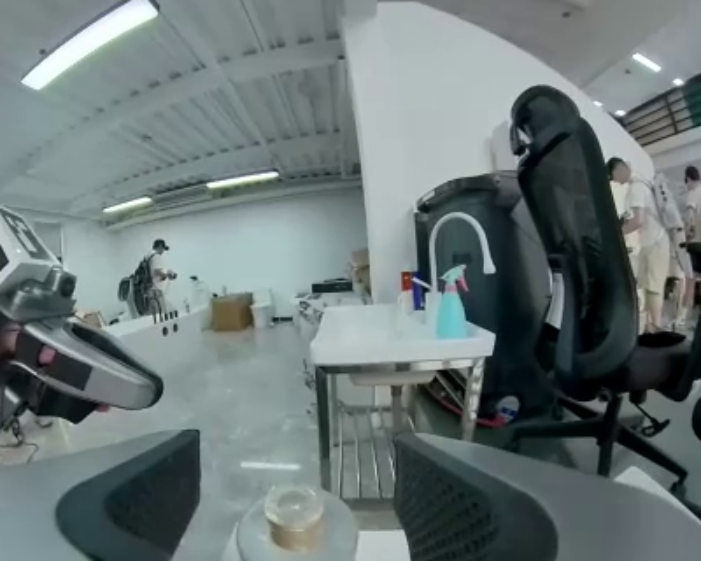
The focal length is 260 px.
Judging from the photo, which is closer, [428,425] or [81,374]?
[81,374]

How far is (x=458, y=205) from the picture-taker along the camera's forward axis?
117.0cm

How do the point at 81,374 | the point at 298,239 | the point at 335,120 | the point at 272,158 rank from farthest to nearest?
the point at 298,239
the point at 272,158
the point at 335,120
the point at 81,374

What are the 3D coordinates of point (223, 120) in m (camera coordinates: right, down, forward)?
(-1.469, -2.032, 2.790)

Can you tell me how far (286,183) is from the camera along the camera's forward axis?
16.271 feet

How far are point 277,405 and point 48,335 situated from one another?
6.664 ft

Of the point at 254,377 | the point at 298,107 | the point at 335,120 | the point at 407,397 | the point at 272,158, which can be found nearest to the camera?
the point at 407,397

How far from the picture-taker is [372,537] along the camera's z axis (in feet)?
0.553

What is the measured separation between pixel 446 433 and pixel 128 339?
2.694 metres

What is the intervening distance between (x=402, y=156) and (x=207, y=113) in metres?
2.489

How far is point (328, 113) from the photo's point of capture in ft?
10.246

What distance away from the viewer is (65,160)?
2236mm

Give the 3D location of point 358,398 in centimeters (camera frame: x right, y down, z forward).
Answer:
(6.5, 70.3, 150.7)

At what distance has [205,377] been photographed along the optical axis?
2408mm

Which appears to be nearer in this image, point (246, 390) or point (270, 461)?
point (270, 461)

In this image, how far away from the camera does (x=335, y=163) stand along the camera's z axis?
15.147 ft

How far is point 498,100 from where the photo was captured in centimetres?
238.7

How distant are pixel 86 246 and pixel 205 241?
2.881 meters

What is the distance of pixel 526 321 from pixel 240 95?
3.138 m

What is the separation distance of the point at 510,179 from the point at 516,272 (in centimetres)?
38.1

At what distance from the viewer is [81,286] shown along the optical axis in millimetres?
3921

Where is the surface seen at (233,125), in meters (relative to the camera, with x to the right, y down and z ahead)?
(-1.408, -2.049, 2.973)
